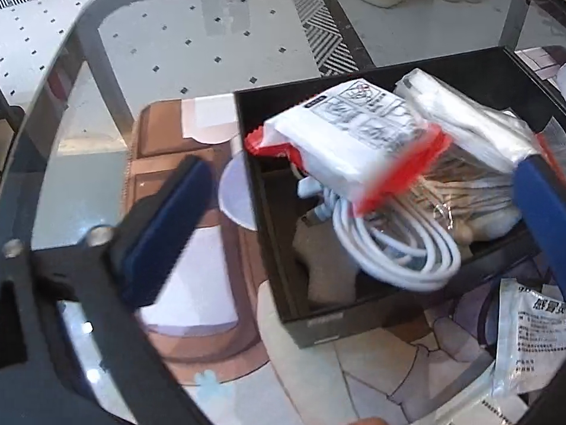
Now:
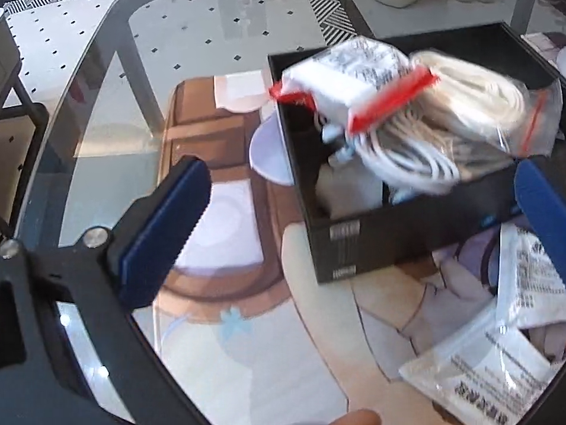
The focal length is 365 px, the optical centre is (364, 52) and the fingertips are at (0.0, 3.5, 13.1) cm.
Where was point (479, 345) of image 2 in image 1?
[475, 413]
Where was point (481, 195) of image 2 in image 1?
[482, 265]
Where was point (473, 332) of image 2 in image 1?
[469, 399]
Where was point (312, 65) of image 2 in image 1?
[300, 115]
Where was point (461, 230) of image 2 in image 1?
[457, 291]
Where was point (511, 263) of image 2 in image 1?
[512, 326]
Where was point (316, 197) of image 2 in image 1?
[293, 253]
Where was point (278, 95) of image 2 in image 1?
[257, 147]
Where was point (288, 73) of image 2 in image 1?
[271, 123]
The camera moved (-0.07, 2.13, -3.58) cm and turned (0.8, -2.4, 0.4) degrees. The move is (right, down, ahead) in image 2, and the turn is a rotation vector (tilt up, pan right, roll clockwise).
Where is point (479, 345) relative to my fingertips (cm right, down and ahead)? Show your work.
Same point in image 1: (475, 413)
Lens distortion: too large to triangulate
Estimated depth: about 12.8 cm
Right of the camera: about 5.6 cm
Down from the camera: about 14.3 cm
From the fingertips = (right, down, depth) - fingertips = (5.6, 14.3, 12.8) - (0.0, 3.5, 13.1) = (5.6, 10.8, -0.3) cm
Would closing now pinch that exact spot? no
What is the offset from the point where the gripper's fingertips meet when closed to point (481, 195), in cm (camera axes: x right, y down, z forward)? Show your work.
Same point in image 1: (482, 265)
Lens distortion: too large to triangulate
Estimated depth: about 15.9 cm
Right of the camera: about 5.6 cm
Down from the camera: about 6.9 cm
From the fingertips = (right, down, depth) - fingertips = (5.6, 6.9, 15.9) - (0.0, 3.5, 13.1) = (5.6, 3.4, 2.8) cm
Would closing now pinch that exact spot? no
